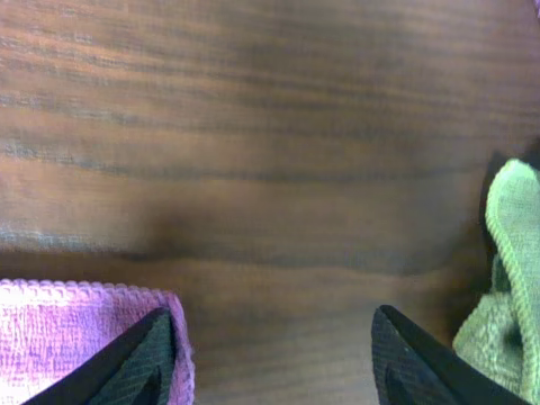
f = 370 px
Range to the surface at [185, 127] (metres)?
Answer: About 0.123 metres.
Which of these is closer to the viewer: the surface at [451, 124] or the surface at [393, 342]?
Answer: Should be the surface at [393, 342].
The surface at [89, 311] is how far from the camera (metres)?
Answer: 0.102 metres or so.
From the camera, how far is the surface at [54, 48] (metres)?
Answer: The surface at [54, 48] sits about 0.114 metres away.
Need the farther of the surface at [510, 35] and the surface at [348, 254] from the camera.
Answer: The surface at [510, 35], by depth.
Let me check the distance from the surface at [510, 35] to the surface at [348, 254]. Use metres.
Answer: Somewhere around 0.144 metres.
